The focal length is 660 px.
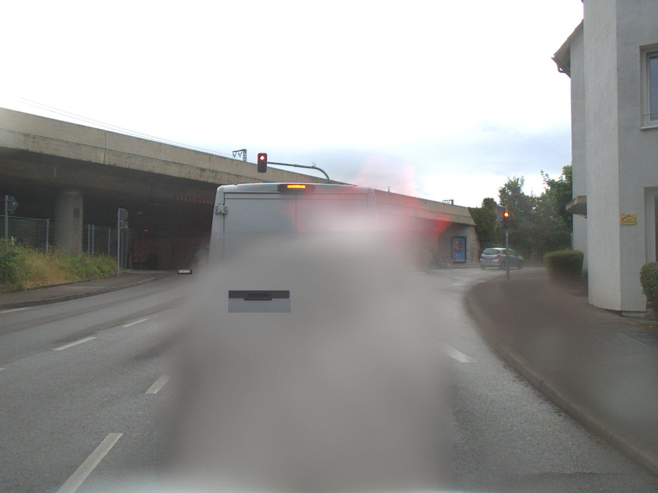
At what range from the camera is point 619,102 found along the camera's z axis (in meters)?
13.8

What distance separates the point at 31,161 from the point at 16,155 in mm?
1240

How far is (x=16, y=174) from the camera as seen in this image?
34.1 metres

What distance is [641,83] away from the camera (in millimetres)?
13550

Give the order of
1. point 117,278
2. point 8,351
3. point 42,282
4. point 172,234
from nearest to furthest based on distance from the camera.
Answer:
point 8,351 → point 42,282 → point 117,278 → point 172,234

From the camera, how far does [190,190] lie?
143 feet

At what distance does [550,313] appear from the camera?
13.9 m

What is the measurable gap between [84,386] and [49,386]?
0.39 meters

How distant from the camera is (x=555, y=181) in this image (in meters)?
35.0

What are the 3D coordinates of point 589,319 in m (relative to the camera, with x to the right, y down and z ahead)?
(4.91, 1.31, 12.69)

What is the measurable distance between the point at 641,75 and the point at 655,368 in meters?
7.90

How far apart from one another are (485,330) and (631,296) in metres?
3.52

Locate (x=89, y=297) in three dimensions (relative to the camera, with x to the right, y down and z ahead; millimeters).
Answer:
(-7685, 1568, 21119)

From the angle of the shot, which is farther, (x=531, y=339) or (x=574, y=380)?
(x=531, y=339)

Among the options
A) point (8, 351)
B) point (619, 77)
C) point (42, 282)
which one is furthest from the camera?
point (42, 282)

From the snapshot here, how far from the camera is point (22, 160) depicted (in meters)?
34.0

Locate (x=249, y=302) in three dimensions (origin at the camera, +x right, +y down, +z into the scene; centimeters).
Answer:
(-92, 62, 765)

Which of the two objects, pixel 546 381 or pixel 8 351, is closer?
pixel 546 381

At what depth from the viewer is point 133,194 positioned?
40.4 meters

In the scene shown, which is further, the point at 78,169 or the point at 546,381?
the point at 78,169

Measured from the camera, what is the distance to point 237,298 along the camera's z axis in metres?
7.66

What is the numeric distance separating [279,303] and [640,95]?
31.8 feet

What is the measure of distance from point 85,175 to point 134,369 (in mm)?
31669
